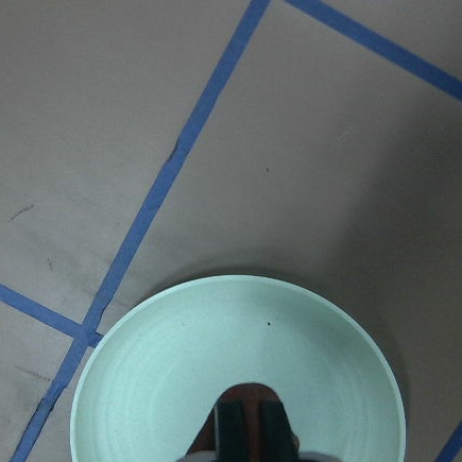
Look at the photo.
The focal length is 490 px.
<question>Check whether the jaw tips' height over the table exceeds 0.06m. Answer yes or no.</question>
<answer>yes</answer>
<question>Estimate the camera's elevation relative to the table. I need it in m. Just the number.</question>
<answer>0.304</answer>
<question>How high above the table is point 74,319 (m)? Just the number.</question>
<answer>0.000</answer>
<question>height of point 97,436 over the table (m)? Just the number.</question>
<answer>0.016</answer>
